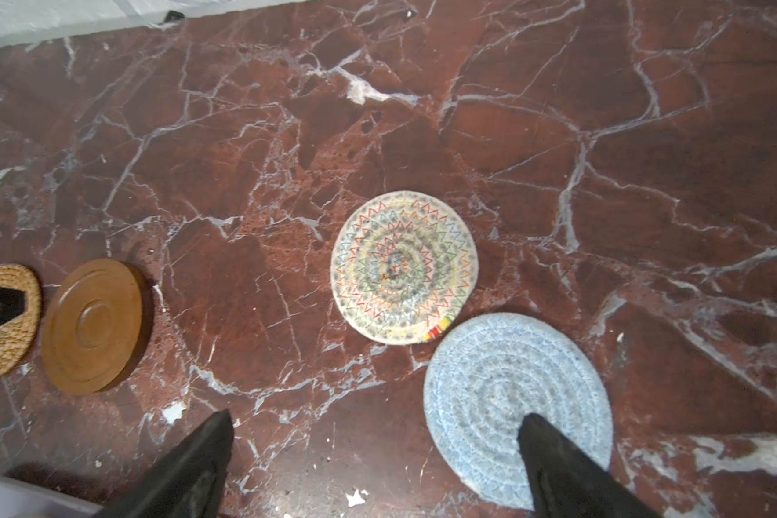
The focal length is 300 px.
Query: How far left or right should I steer the arm to line up with the cream woven spiral coaster at (403, 267)? Use millimetres. Answer in JSON. Positive means right.
Result: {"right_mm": 21}
Query: Distance of the grey-blue woven coaster at (515, 402) from the gripper fingertips? Use millimetres. Answer in JSON.
Result: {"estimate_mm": 129}
Query: how much further does the gripper need to advance to be level with the cream woven spiral coaster at (403, 267)
Use millimetres. Answer in JSON.
Result: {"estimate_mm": 128}
